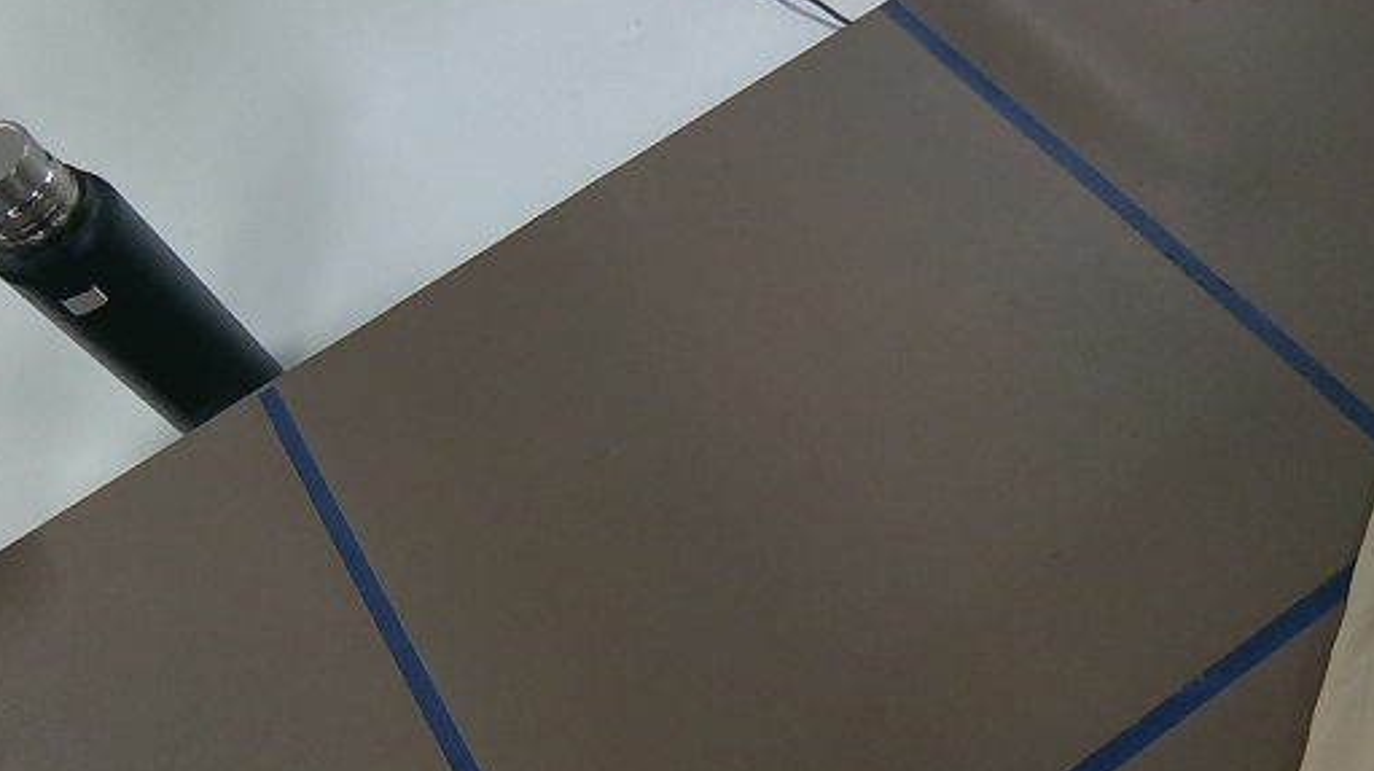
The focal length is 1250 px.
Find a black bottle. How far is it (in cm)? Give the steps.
Position in the image: (65, 237)
Opposite edges: (54, 320), (147, 227)
Apparent size = √((147 − 54)² + (320 − 227)²) = 132 px
True size ≈ 6.5 cm
Distance = focal length × true size / apparent size = 1250 × 6.5 / 132 = 61.6 cm
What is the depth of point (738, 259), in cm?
63.6
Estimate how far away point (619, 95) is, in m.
0.850
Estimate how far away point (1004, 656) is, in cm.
51.7
